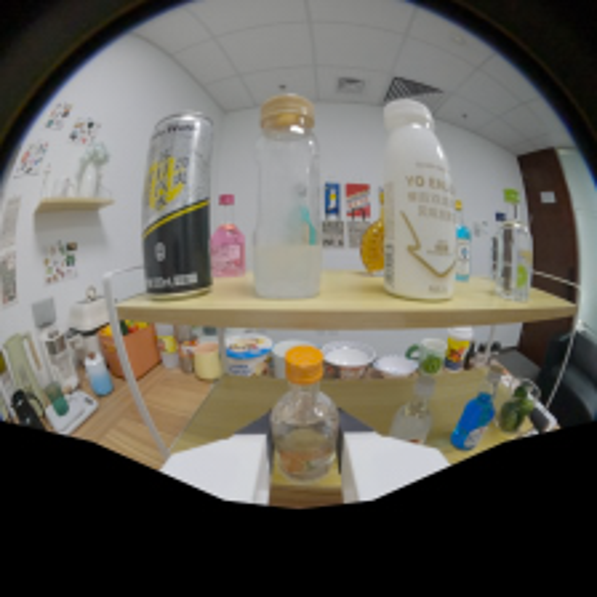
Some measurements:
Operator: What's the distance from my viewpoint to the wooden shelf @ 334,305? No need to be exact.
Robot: roughly 13 centimetres
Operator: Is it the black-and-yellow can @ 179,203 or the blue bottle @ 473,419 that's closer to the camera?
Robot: the black-and-yellow can
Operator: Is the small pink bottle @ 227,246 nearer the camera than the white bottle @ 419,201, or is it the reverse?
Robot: the white bottle
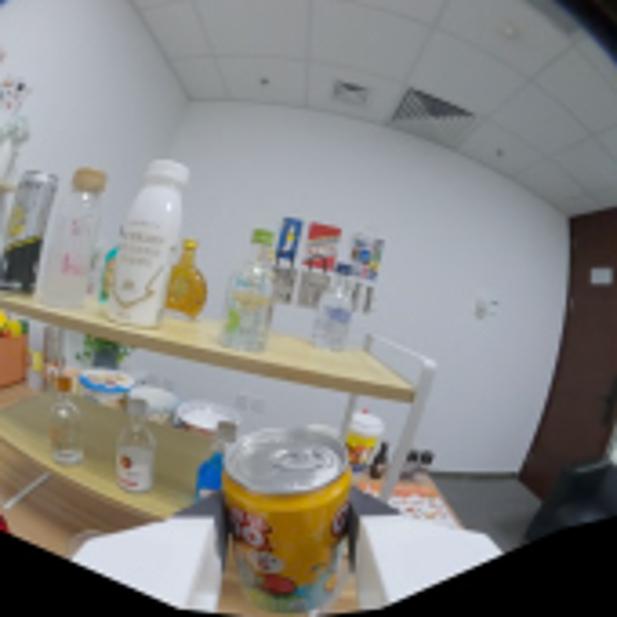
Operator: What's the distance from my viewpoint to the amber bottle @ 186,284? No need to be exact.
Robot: roughly 35 centimetres
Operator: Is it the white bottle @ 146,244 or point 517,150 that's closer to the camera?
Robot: the white bottle @ 146,244
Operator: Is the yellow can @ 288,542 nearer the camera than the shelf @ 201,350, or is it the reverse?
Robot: the yellow can
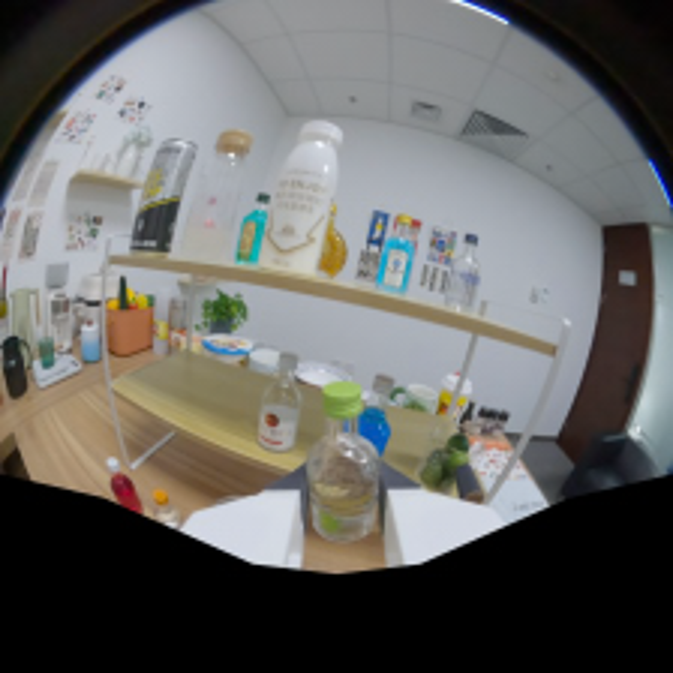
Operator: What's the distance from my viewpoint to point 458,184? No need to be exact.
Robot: roughly 169 centimetres
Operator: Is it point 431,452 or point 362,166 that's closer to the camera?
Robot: point 431,452
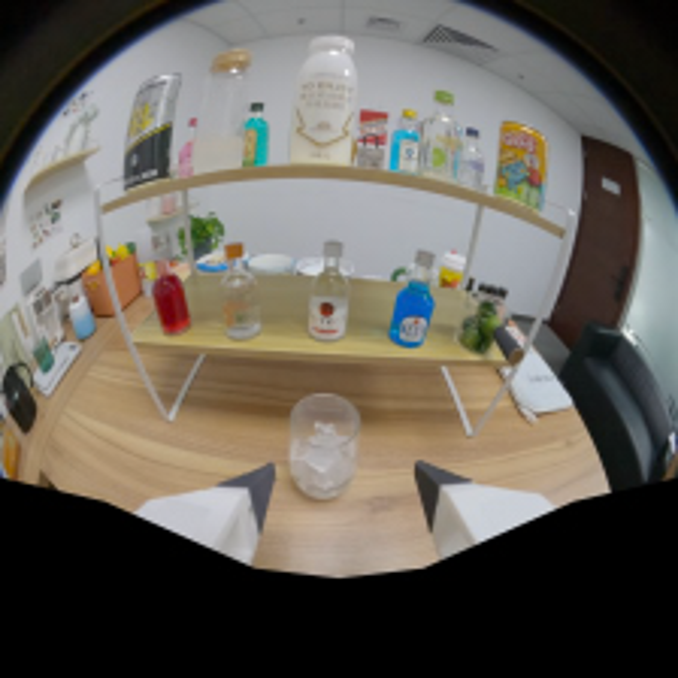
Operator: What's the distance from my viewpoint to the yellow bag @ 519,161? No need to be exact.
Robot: roughly 15 centimetres
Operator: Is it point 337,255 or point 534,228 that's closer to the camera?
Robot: point 337,255
